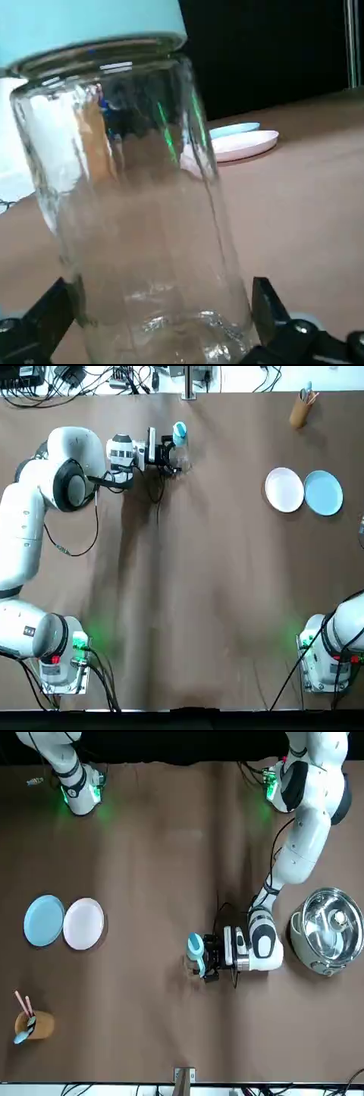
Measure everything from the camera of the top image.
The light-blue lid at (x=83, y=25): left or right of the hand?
Going by the photo, left.
